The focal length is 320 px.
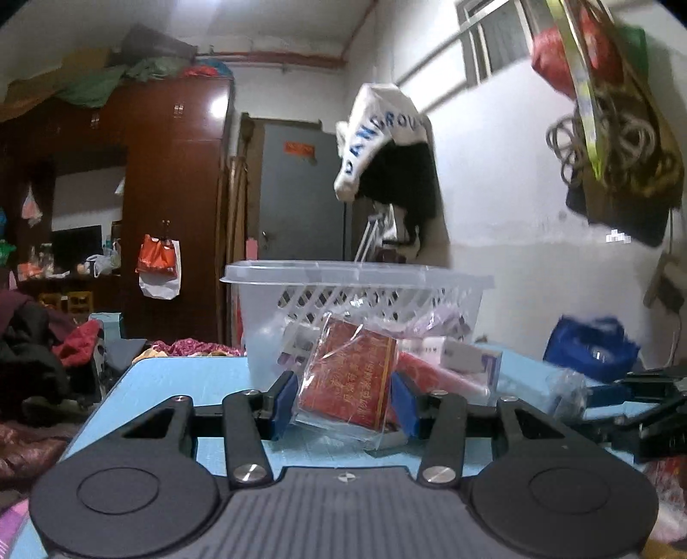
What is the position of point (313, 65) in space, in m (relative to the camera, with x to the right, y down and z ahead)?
(-0.295, -2.379, 2.519)

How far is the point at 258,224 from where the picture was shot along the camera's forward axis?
8.355 ft

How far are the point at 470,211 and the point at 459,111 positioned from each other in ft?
1.540

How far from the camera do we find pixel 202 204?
2.091 metres

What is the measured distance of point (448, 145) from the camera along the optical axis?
49.23 inches

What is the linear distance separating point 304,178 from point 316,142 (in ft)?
1.187

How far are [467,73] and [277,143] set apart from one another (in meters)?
1.848

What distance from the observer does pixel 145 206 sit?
1.963 metres

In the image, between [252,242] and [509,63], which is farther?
[252,242]

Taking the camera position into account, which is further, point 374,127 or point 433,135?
point 433,135

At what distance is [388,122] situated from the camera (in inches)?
49.87

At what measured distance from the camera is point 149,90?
5.774ft

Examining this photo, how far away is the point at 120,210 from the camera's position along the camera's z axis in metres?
2.308

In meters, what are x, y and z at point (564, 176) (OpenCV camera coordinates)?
(0.477, -0.277, 0.525)

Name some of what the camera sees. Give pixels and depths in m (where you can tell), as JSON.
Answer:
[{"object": "blue table", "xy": [180, 382], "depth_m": 0.314}, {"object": "clear bag", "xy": [348, 380]}, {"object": "blue bag", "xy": [592, 344], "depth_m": 0.631}, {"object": "clear plastic basket", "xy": [356, 296]}]

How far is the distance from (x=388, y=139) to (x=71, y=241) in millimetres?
2671

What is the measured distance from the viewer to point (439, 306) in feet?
0.994

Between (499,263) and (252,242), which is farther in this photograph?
(252,242)
